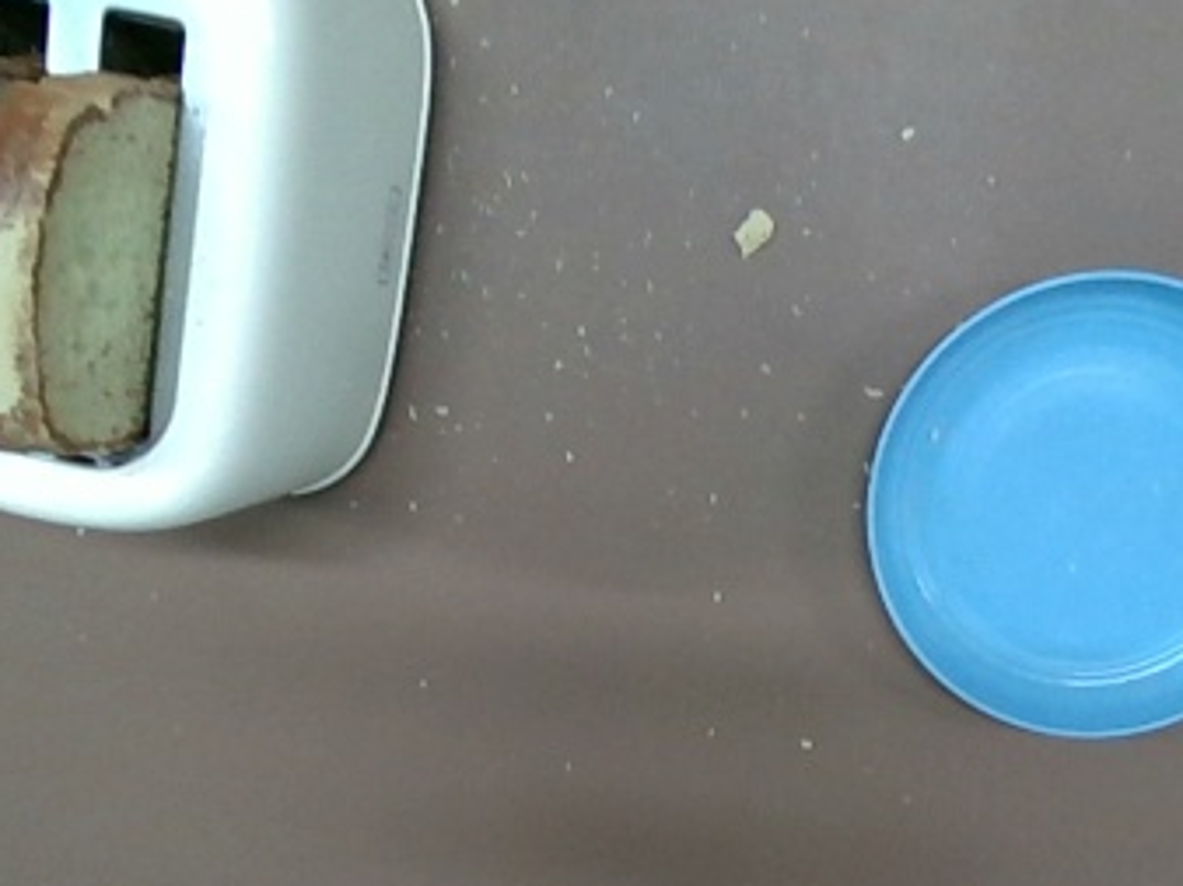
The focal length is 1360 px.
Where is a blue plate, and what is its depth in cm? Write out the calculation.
Location: (1104, 460)
Endpoints: (1102, 274), (1102, 733)
Span in the image = 733 - 274 = 459 px
Real span ~ 19.7 cm
Distance = focal length * real span / span in the image = 1360 * 19.7 / 459 = 58.4 cm
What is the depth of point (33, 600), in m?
0.611
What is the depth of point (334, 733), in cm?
62.4
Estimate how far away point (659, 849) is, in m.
0.635
